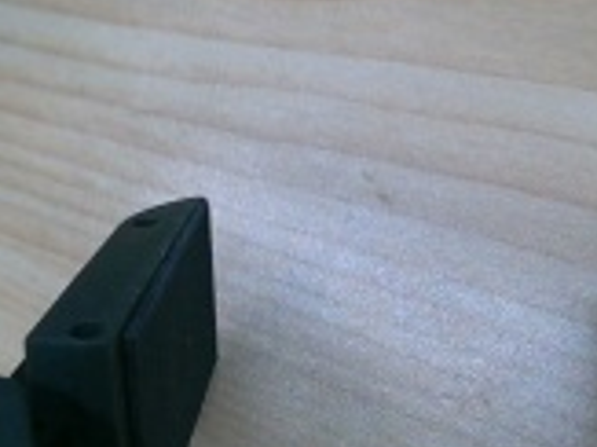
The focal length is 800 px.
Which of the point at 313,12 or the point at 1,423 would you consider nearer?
the point at 1,423

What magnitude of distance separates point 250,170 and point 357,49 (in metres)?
0.029

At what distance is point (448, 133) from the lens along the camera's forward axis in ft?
0.409

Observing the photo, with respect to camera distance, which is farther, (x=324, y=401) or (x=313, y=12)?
(x=313, y=12)

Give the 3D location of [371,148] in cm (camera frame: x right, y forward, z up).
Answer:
(1.2, 12.5, 1.2)

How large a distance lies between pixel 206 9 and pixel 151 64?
0.049 feet

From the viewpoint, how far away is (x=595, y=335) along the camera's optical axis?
0.349 feet

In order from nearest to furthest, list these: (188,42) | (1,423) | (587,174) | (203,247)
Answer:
(1,423)
(203,247)
(587,174)
(188,42)

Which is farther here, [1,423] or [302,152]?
[302,152]

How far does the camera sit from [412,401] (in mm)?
104

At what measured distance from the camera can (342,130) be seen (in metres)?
0.127

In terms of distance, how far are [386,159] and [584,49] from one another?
1.57 inches

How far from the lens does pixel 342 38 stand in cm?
13.6

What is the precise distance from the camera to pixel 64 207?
125 mm

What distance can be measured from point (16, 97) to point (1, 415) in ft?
0.273

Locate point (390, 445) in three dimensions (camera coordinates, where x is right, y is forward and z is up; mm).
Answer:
(12, 102, -29)

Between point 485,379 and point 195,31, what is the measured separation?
0.077 m

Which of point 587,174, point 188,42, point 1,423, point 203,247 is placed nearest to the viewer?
point 1,423

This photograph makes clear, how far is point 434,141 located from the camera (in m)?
0.124

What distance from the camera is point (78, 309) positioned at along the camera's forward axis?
72 millimetres

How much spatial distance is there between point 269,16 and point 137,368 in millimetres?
87

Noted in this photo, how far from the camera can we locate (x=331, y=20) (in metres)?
0.139

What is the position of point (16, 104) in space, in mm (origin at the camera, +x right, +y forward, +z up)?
(-46, 136, 20)
